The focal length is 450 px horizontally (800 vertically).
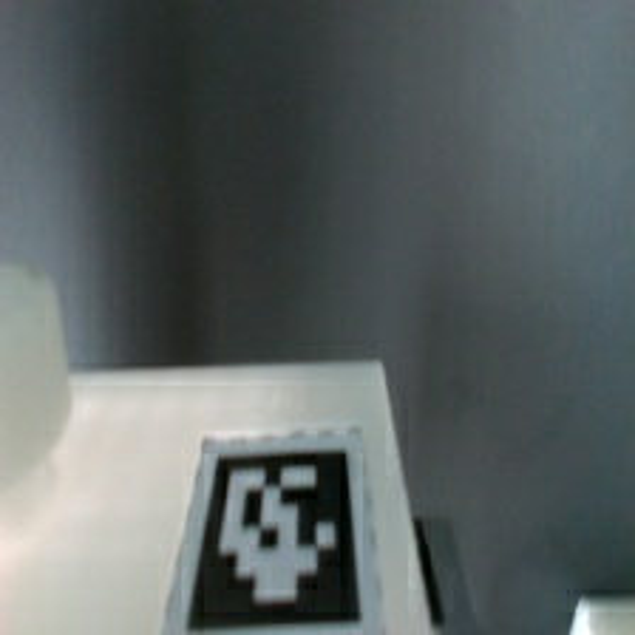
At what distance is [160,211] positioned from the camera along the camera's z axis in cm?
13.1

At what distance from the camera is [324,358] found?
5.83 inches

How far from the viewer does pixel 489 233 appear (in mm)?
147

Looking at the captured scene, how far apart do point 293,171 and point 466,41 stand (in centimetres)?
5.6

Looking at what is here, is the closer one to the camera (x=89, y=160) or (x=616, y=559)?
(x=89, y=160)

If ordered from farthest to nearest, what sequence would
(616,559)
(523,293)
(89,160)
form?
(616,559), (523,293), (89,160)

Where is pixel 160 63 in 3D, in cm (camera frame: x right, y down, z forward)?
(-4.4, -3.8, 12.3)

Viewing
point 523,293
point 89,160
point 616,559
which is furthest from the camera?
point 616,559

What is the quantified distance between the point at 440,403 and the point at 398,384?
17 mm

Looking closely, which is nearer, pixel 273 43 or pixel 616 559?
pixel 273 43

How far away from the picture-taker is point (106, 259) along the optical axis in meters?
0.132

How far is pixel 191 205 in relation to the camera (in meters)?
0.132

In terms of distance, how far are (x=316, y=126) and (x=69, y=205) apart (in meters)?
0.072

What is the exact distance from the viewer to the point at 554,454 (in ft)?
0.554

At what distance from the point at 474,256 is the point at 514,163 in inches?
0.80

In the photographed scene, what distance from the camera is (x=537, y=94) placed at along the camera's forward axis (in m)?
0.139

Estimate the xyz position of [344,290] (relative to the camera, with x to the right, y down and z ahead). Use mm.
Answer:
(7, -4, 144)

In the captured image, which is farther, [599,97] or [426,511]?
[426,511]

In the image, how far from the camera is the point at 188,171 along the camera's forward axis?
0.130m

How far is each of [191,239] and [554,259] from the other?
0.119 metres

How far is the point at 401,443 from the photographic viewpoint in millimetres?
159

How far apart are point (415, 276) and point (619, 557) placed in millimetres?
118

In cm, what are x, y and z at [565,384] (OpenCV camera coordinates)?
(8.8, 1.5, 16.3)
